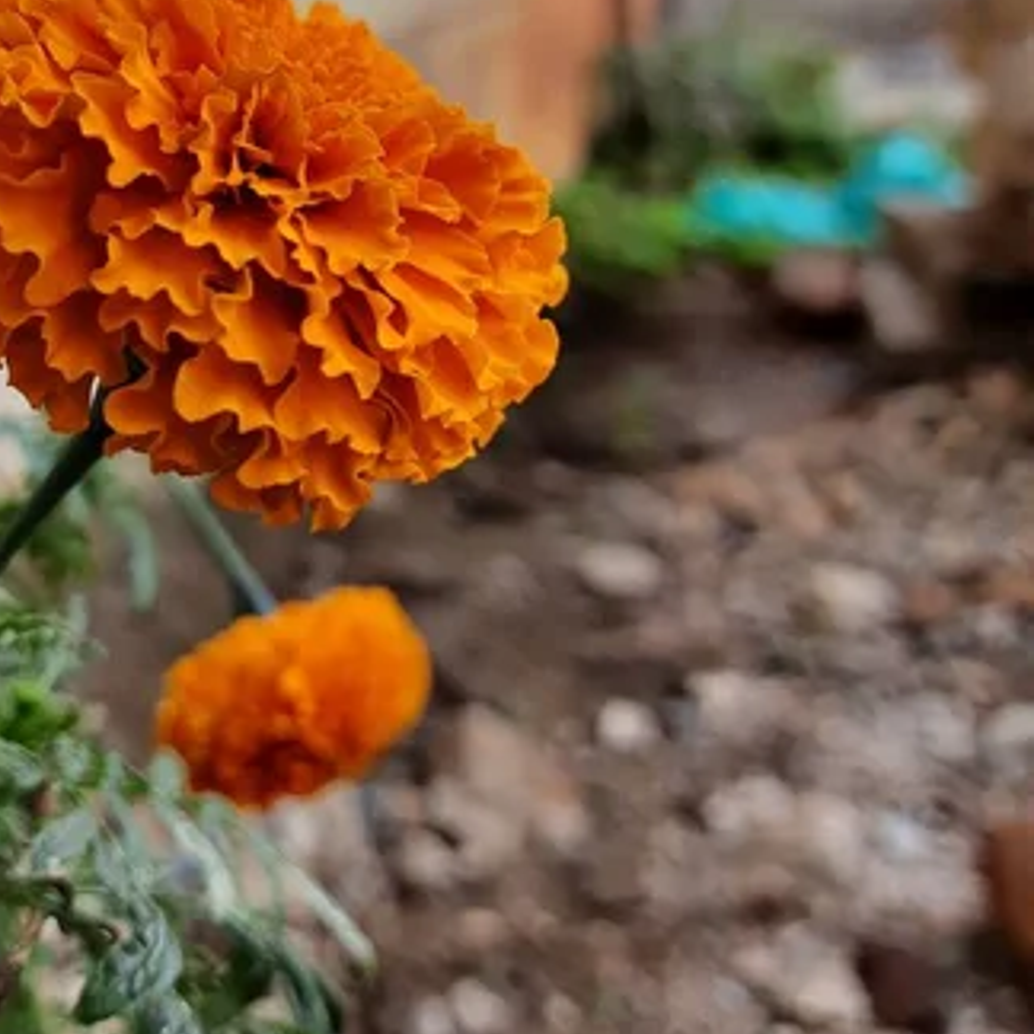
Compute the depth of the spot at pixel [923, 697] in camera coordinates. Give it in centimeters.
57.0cm
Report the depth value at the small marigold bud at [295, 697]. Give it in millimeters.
382mm
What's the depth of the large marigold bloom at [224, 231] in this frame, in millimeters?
301mm
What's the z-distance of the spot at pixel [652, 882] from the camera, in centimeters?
51.2cm
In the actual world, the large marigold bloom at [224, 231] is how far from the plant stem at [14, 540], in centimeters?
5.1cm
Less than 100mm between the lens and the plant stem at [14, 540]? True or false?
false
